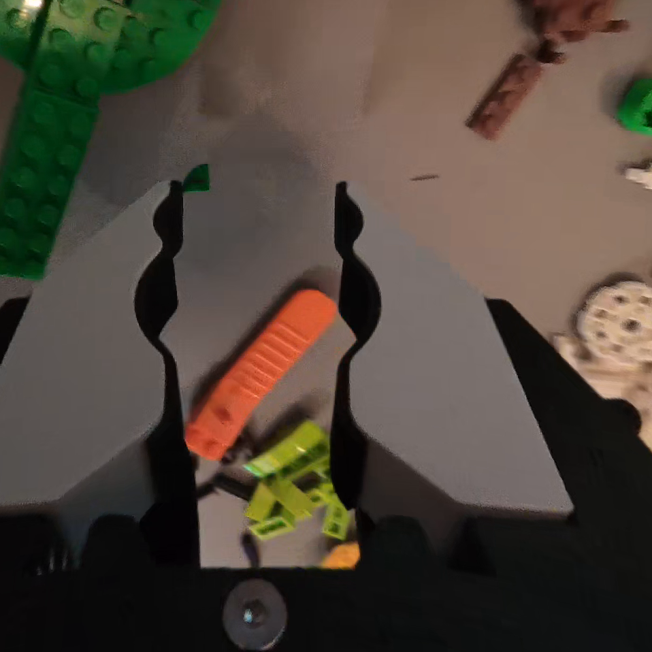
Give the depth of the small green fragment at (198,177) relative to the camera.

approx. 14.9 cm

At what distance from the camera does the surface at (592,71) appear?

approx. 15.8 cm

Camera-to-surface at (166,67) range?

approx. 12.9 cm

